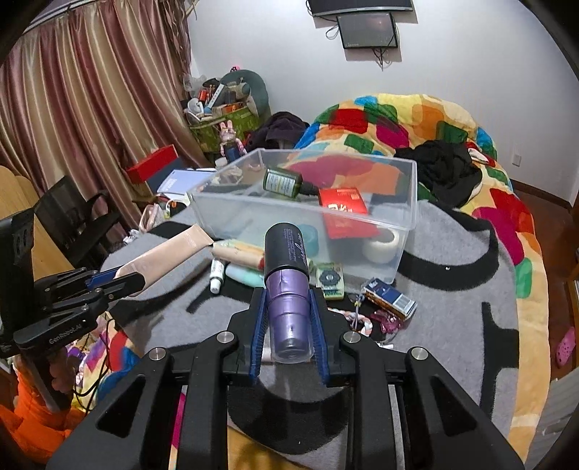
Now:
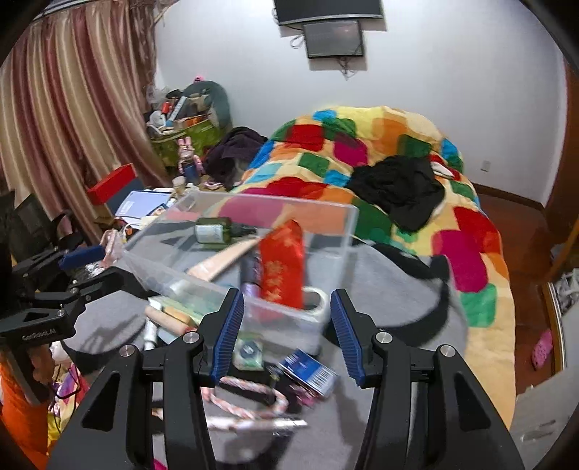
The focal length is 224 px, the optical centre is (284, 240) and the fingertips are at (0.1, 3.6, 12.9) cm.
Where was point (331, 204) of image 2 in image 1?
[393, 160]
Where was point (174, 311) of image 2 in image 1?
[246, 247]
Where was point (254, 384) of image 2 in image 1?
[339, 310]
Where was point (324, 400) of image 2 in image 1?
[404, 326]
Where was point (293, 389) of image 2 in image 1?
[376, 315]
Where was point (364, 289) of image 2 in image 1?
[425, 234]
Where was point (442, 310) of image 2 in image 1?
[492, 256]
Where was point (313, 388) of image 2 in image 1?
[397, 309]
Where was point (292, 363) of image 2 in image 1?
[375, 288]
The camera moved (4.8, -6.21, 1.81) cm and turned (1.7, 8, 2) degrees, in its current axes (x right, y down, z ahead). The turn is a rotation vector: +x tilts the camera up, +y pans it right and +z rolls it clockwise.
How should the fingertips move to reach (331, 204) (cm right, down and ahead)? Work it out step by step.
Match in image 1: (393, 160)
Lens distortion: too large to triangulate
Estimated depth: about 26.6 cm
Right of the camera = (x - centre x) * depth / focal length = (331 - 284) * 26.6 / 224 = 5.6 cm
Down from the camera = (y - centre y) * depth / focal length = (204 - 240) * 26.6 / 224 = -4.3 cm
Offset = (right, down, depth) - fingertips = (5.6, -4.3, 26.6) - (0.1, 3.6, 12.9) = (5.5, -7.9, 13.7) cm
Would closing now pinch that exact spot? no
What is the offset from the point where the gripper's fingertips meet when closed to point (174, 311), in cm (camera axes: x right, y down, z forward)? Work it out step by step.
Match in image 1: (246, 247)
Lens distortion: too large to triangulate
Estimated depth: about 21.7 cm
Right of the camera: about -12.2 cm
Down from the camera: about 7.9 cm
Offset = (right, down, depth) - fingertips = (-12.2, 7.9, 21.7) - (0.1, 3.6, 12.9) = (-12.3, 4.3, 8.8) cm
Would closing now pinch that exact spot? no
